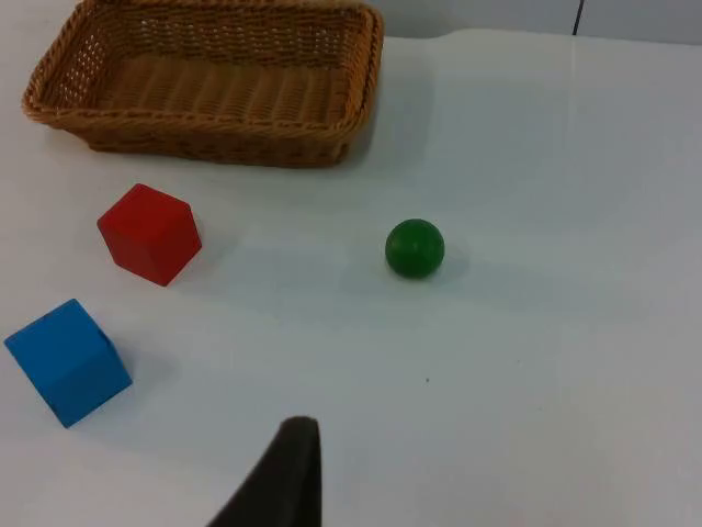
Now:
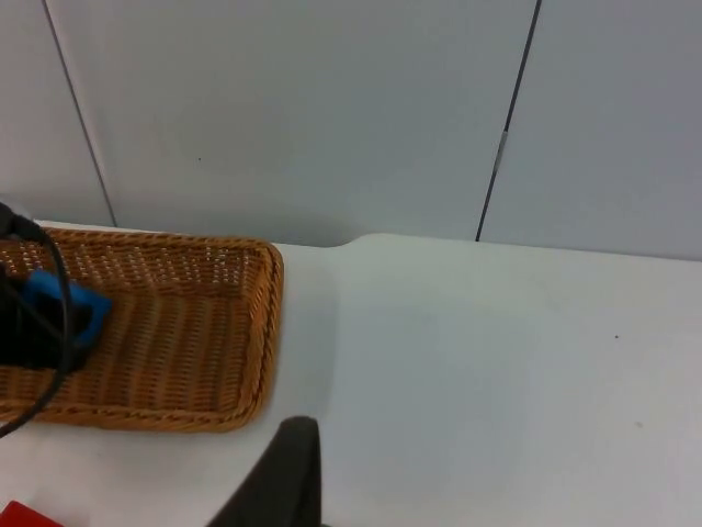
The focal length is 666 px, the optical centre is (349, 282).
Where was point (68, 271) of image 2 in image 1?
[181, 39]
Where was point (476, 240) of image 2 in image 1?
[573, 35]
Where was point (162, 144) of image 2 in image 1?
out of view
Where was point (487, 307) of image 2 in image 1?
[583, 86]
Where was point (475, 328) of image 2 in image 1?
[571, 101]
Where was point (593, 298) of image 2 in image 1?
[693, 80]
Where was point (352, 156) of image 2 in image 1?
out of view
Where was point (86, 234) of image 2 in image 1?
[199, 0]
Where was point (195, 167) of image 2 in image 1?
out of view
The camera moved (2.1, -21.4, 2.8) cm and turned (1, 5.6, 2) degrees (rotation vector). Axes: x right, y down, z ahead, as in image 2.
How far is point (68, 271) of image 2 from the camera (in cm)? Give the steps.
Same point in image 1: (181, 39)
Lens distortion: small
Corrected for the turn = (181, 39) rotated by (-1, -5.6, -2) degrees = (103, 52)
Parallax in y = 52 - 271 = -219 px
Pixels from centre = 52 - 282 = -230 px
Depth = (focal length × move down - pixels from centre × move ahead) / parallax = (666 × (-21.4) - (-230) × 2.8) / (-219) = (-14252.4 - (-644)) / (-219) = -13608.4 / (-219) = 62.1 cm
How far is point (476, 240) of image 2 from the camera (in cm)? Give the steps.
Same point in image 1: (573, 35)
Lens distortion: small
Corrected for the turn = (573, 35) rotated by (-1, -5.6, -2) degrees = (493, 48)
Parallax in y = 48 - 240 = -192 px
Pixels from centre = 48 - 282 = -234 px
Depth = (focal length × move down - pixels from centre × move ahead) / parallax = (666 × (-21.4) - (-234) × 2.8) / (-192) = (-14252.4 - (-655.2)) / (-192) = -13597.2 / (-192) = 70.8 cm
